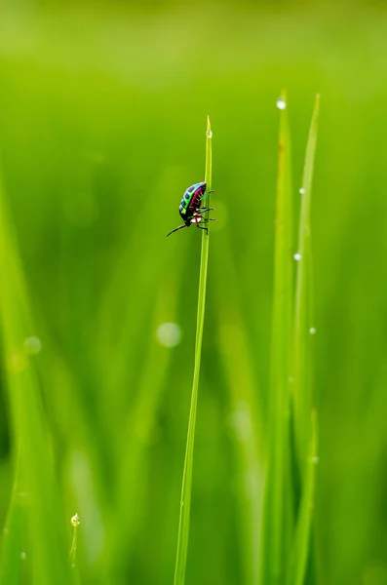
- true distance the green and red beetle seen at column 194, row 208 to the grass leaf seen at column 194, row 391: 9 centimetres
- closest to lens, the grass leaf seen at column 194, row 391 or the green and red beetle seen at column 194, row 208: the grass leaf
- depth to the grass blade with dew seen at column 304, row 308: 25 centimetres
